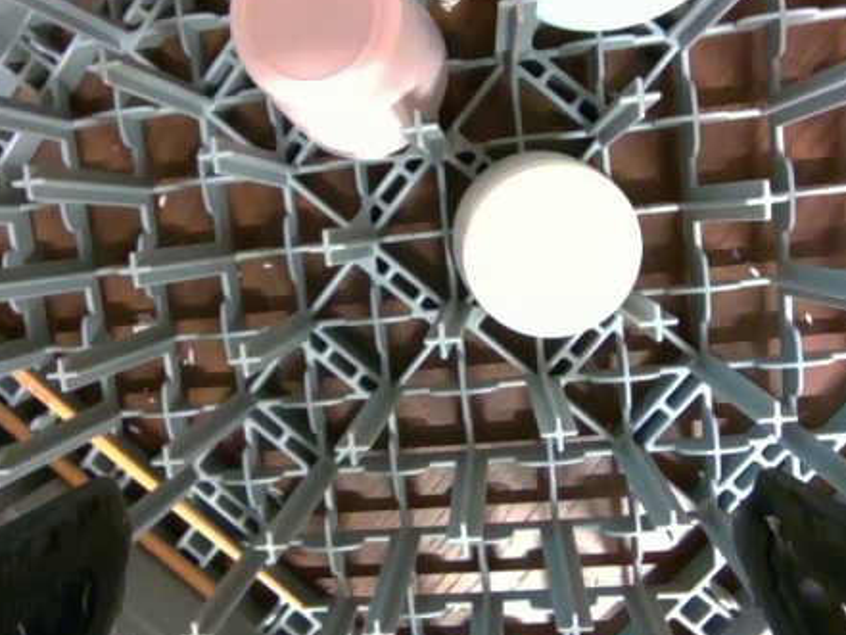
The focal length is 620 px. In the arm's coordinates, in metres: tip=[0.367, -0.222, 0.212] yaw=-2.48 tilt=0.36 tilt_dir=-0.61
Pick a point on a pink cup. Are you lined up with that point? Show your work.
Pink cup: at (338, 37)
Going straight down, the gripper lands at: (474, 336)
Gap right in the picture ≈ -0.039 m
Gap up in the picture ≈ 0.108 m
Picture right, in the arm's axes = (cos(yaw), sin(yaw)) = (cos(-2.48), sin(-2.48)) = (-0.789, -0.614)
Picture up, in the arm's axes = (-sin(yaw), cos(yaw)) = (0.614, -0.789)
Move = gap right · picture right + gap up · picture up = -0.039 · (-0.789, -0.614) + 0.108 · (0.614, -0.789) = (0.097, -0.061) m
New position = tip + move = (0.367, -0.222) + (0.097, -0.061) = (0.464, -0.283) m
Distance to move = √(0.097² + (-0.061)²) = 0.115 m
Lined up (within 0.02 m)? 0.115 ≥ 0.02, so no
